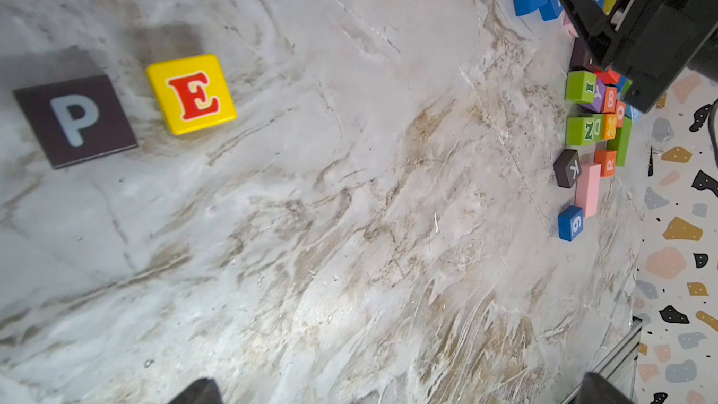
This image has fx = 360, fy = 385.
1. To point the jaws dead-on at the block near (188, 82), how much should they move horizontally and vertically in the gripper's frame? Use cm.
9.3 centimeters to the left, 5.7 centimeters up
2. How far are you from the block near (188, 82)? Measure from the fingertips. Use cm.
approx. 14.7 centimeters
